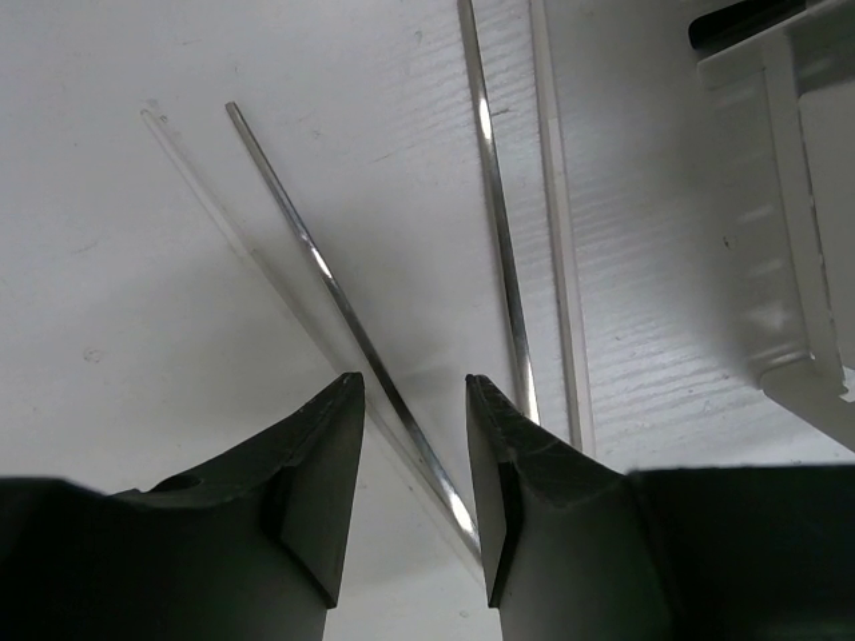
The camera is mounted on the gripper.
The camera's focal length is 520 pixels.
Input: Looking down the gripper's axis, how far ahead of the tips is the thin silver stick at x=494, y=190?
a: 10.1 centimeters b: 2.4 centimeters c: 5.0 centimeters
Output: c
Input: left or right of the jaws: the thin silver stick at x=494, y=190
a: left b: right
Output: b
